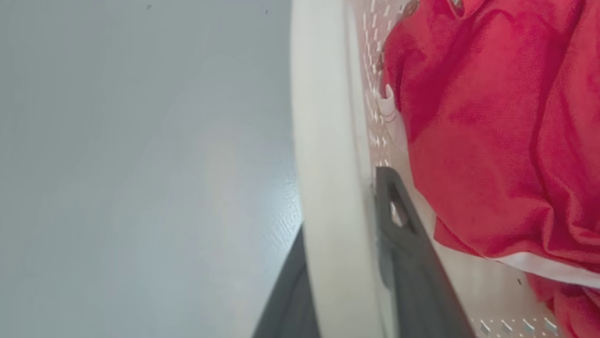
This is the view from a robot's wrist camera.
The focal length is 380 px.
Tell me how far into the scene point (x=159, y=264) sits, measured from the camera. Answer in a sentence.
In camera coordinates, point (x=159, y=264) has a depth of 24.3 cm.
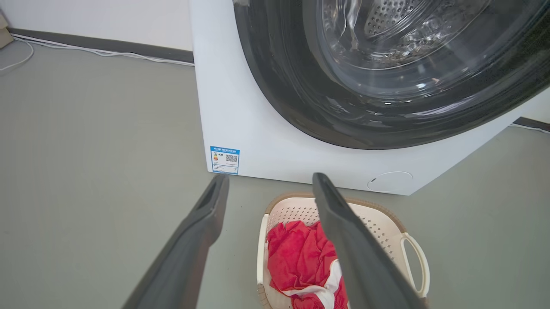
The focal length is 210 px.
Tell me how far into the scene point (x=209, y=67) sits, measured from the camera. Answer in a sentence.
In camera coordinates, point (x=209, y=67) has a depth of 31.3 cm.
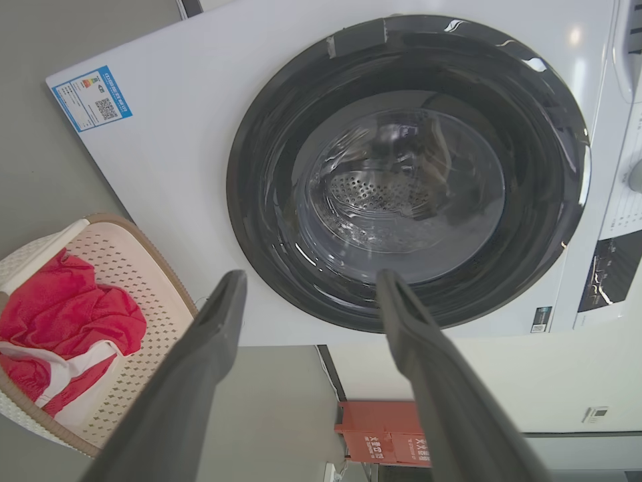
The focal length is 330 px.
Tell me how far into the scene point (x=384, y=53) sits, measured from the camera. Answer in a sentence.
In camera coordinates, point (x=384, y=53) has a depth of 33.3 cm.
